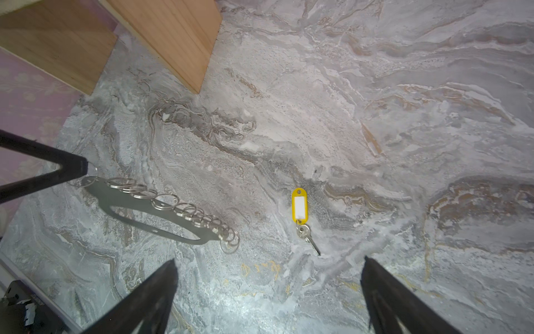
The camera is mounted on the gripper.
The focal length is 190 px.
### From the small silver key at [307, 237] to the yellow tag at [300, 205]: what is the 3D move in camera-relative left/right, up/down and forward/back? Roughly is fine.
1 cm to the left, then 4 cm up, then 1 cm forward

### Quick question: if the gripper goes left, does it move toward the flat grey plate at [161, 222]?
Yes

